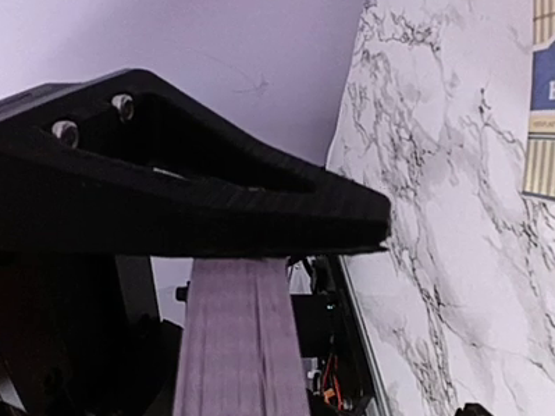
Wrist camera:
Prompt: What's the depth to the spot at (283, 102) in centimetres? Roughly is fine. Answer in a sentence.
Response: That's 55 cm.

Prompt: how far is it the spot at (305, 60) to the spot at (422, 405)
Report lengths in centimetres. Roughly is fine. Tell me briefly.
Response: Estimated: 38 cm.

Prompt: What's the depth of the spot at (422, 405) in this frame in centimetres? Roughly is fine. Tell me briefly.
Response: 28 cm.

